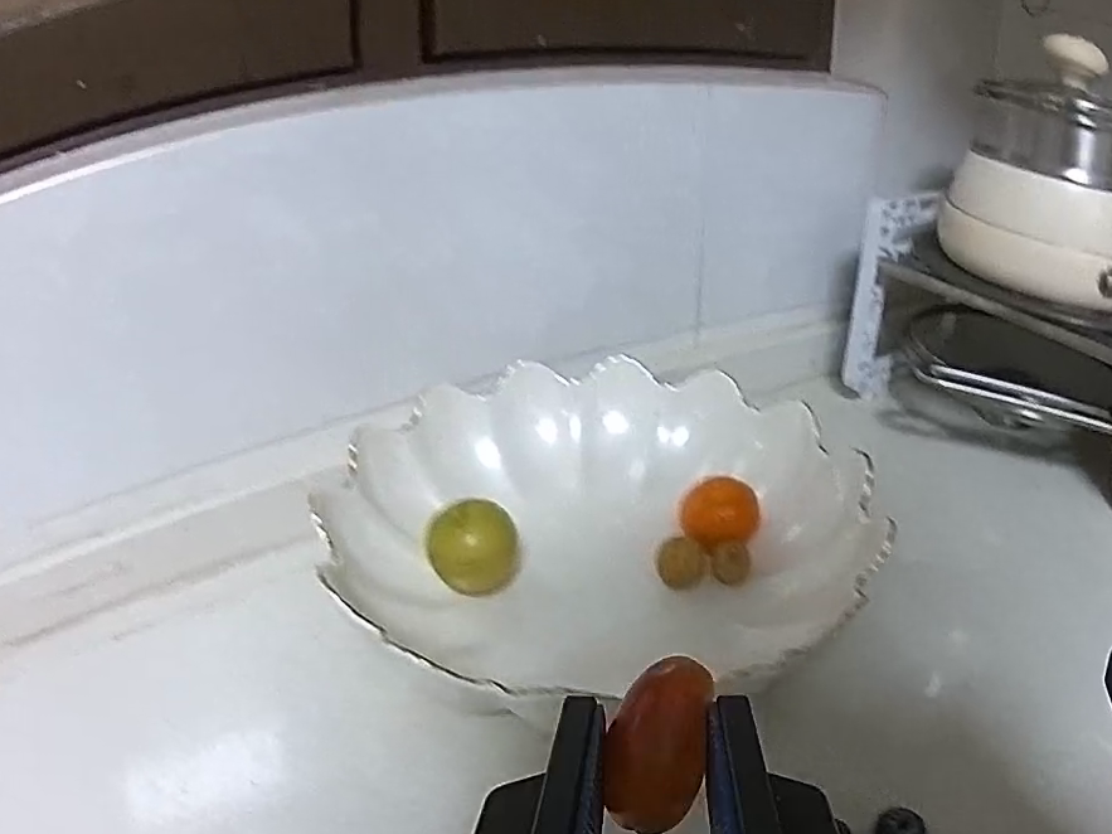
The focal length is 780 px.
foreground pick, the white scalloped bowl vs the red oval fruit at (651, 754): red oval fruit
the green fruit at (470, 543) width estimate (centimetres): 4.7
the green fruit at (470, 543) distance from viewpoint (centimetres): 37.7
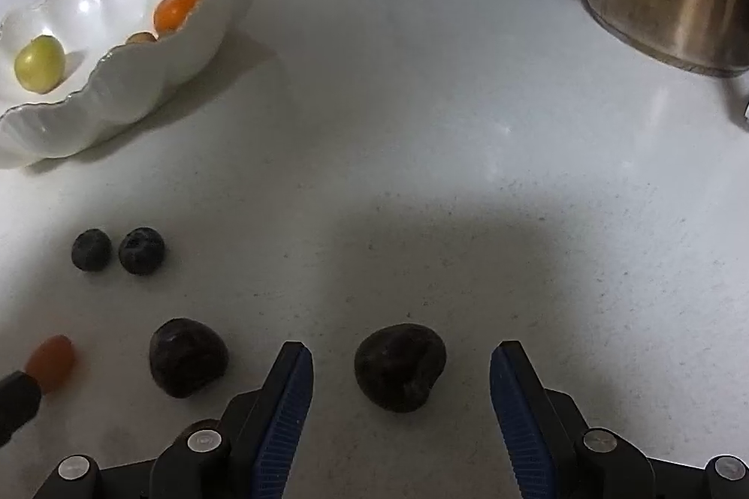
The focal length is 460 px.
foreground pick, the white scalloped bowl vs the round dark purple fruit at (400, 360): round dark purple fruit
the round dark purple fruit at (400, 360) width estimate (centimetres): 2.6
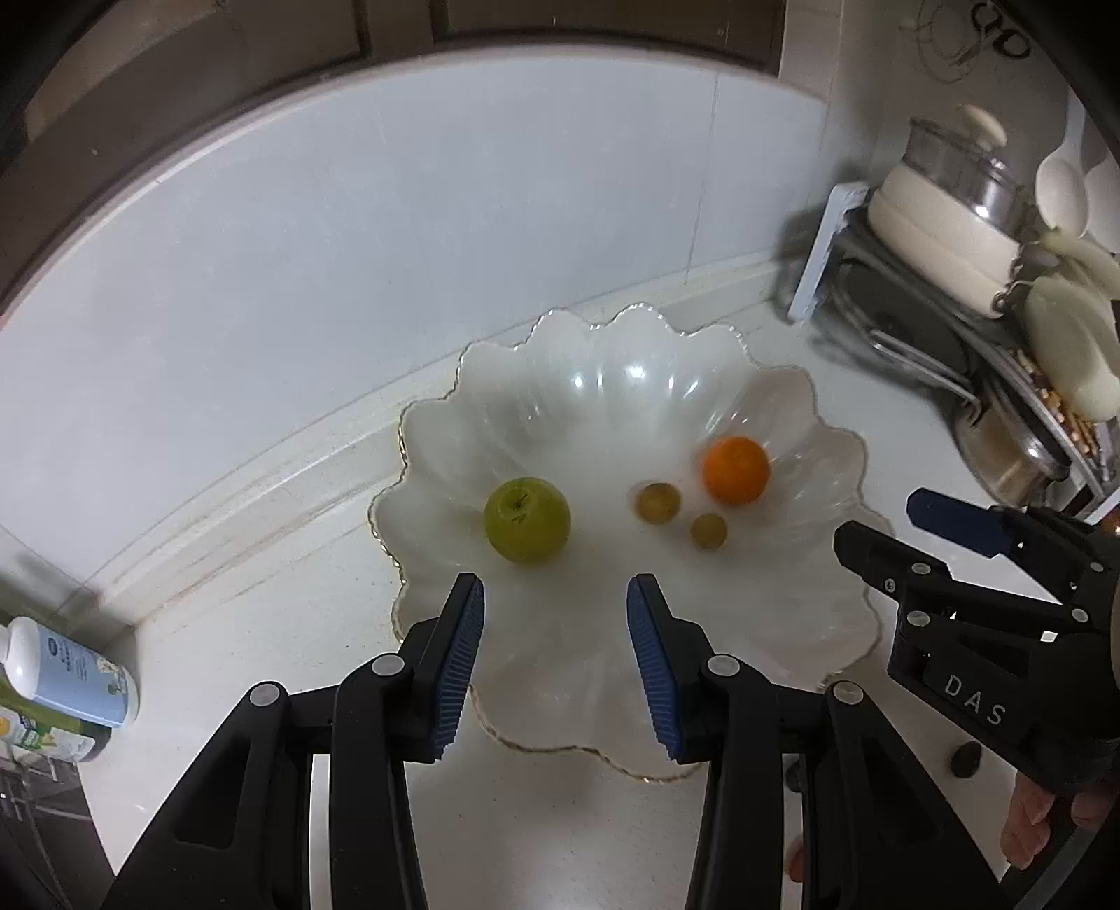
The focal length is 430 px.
foreground pick, the brownish-yellow round fruit at (659, 500) vs the white scalloped bowl: brownish-yellow round fruit
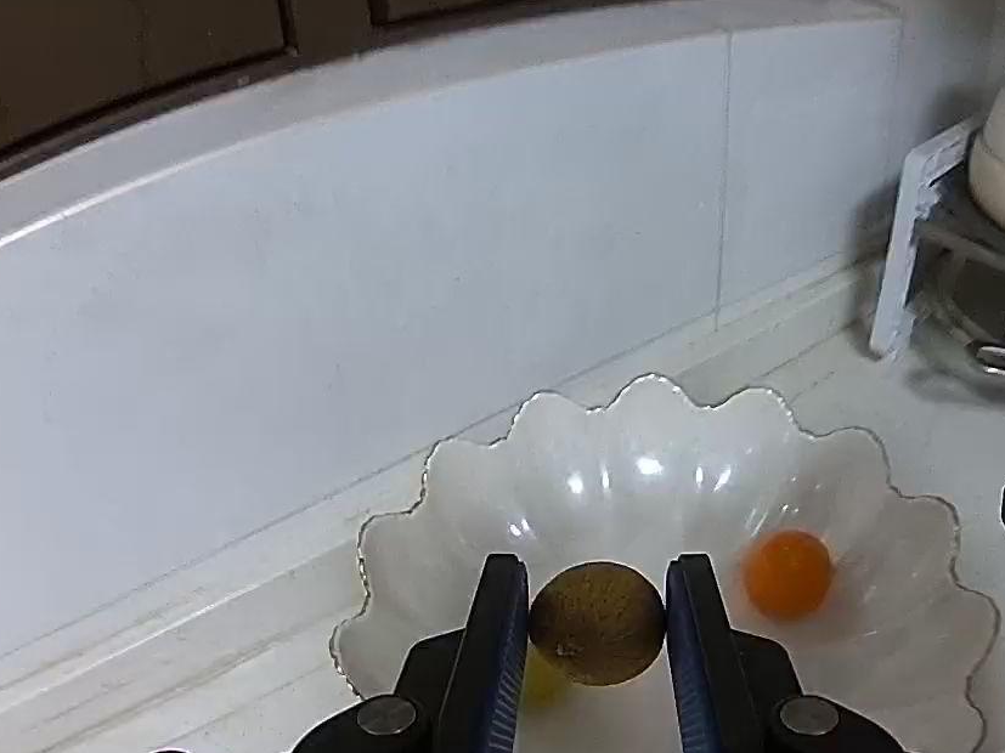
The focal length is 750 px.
foreground pick, the brownish-yellow round fruit at (600, 615) vs the white scalloped bowl: brownish-yellow round fruit
